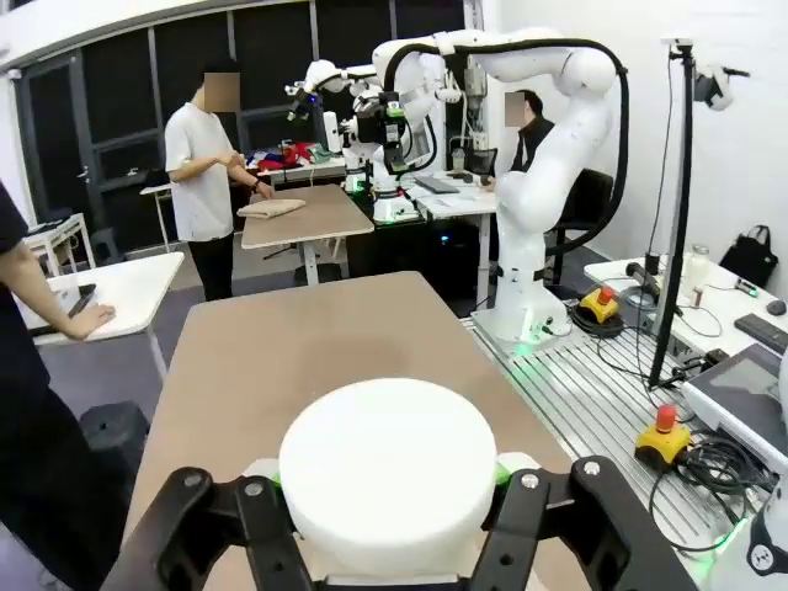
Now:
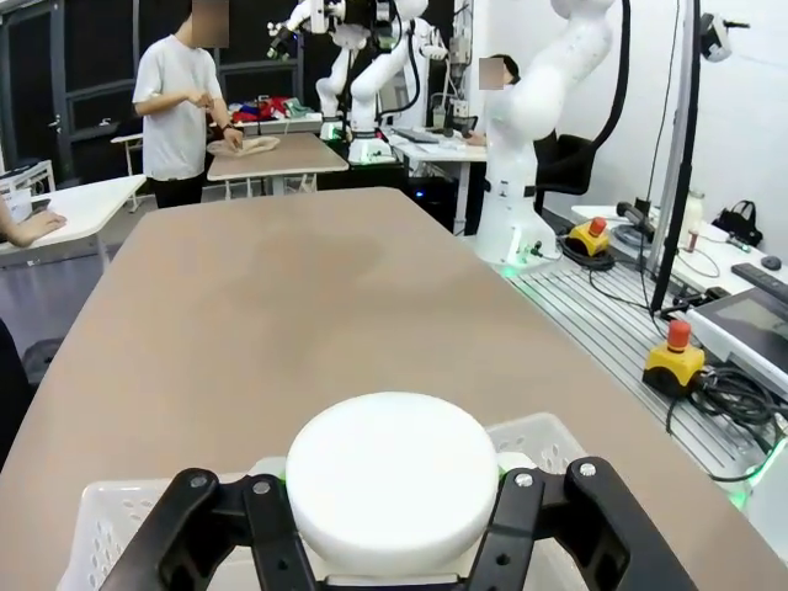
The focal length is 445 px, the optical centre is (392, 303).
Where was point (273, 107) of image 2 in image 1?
[298, 154]
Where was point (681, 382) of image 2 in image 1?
[666, 459]
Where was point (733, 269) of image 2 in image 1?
[735, 323]
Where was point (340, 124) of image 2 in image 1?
[363, 176]
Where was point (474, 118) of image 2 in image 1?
[494, 151]
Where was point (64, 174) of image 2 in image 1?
[96, 224]
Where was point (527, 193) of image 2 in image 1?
[537, 277]
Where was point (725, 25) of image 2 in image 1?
[726, 72]
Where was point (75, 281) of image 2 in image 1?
hidden
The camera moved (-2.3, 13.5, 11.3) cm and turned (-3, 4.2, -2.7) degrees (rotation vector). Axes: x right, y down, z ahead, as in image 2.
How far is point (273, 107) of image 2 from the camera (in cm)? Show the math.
In image 1: (298, 154)
Lens distortion: too large to triangulate
Depth ≈ 389.0 cm
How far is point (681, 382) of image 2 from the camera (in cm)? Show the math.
In image 1: (666, 459)
Lens distortion: too large to triangulate
Depth ≈ 55.9 cm
